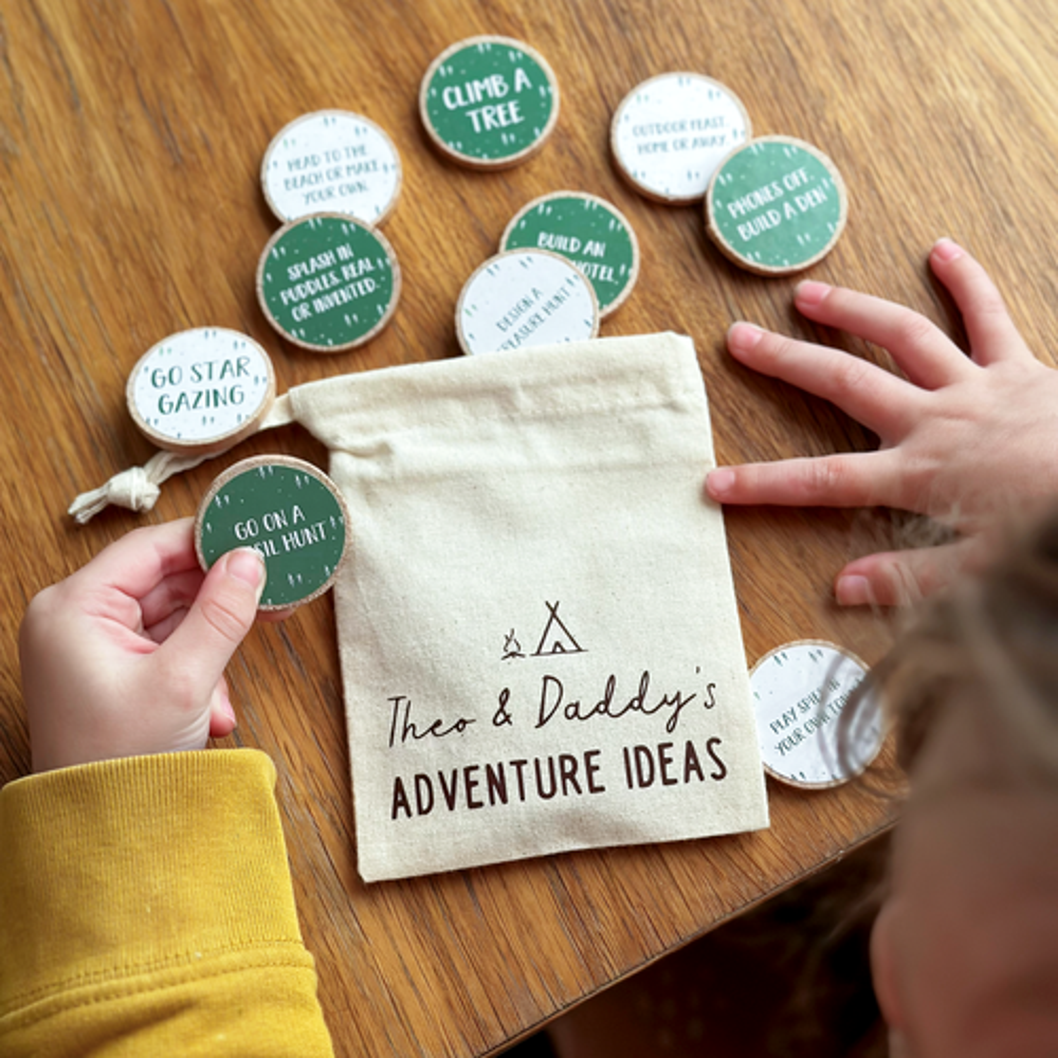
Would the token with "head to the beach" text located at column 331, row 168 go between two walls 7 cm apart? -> Yes
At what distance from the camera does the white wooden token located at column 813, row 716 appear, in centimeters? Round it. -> Approximately 39 cm
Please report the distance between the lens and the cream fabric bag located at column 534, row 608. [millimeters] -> Approximately 389 mm
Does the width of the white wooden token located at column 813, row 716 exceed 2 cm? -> Yes
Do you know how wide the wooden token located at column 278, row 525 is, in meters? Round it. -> Approximately 0.04 m
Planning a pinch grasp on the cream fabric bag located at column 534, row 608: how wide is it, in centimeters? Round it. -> Approximately 13 cm
